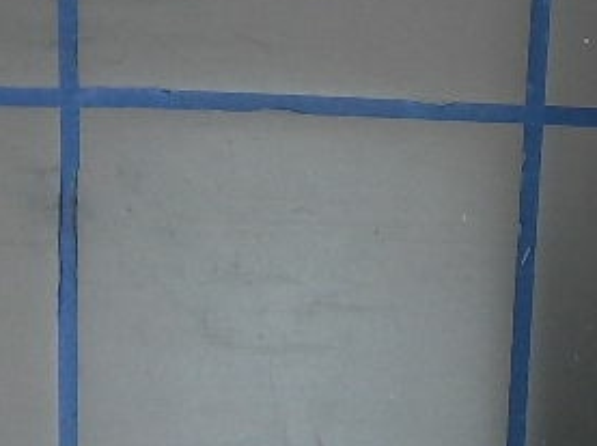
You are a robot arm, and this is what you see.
(1) distance from camera to point (546, 48)?
Solution: Around 50.2 cm.
(2) Measure point (537, 287) to point (257, 408), straight line.
Solution: Around 16.3 cm.
(3) Tell me the distance between the camera and point (242, 72).
Solution: Around 53.0 cm.
(4) the depth at point (524, 194)?
Solution: Around 51.1 cm.
(5) How much is the distance from point (524, 194) to point (570, 35)?
Solution: Around 8.4 cm.
(6) Would you say point (537, 287) lies more than 120 cm from where the camera is? Answer yes or no.
Solution: No.
(7) Depth reading at point (108, 319)?
Solution: Around 55.6 cm.
(8) Depth reading at point (257, 408)?
Solution: Around 54.7 cm.
